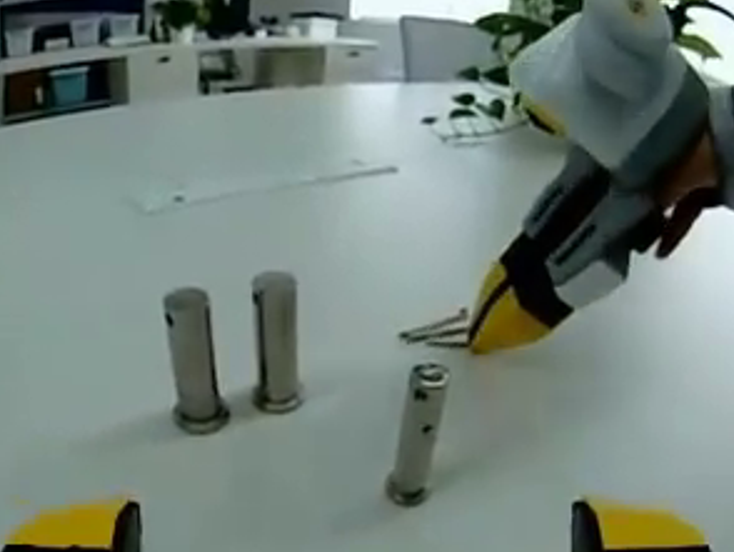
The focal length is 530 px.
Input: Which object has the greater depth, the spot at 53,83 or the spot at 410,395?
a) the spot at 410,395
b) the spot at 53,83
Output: b
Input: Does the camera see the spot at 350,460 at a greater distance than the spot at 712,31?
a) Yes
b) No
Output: b
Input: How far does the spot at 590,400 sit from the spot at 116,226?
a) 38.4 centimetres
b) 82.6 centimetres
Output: a
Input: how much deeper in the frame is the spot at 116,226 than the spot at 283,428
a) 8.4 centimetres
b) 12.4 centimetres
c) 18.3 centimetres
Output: c
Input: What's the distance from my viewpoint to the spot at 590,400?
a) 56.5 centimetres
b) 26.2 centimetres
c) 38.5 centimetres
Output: b
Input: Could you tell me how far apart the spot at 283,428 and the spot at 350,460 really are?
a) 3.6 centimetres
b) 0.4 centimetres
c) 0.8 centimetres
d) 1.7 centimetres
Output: a
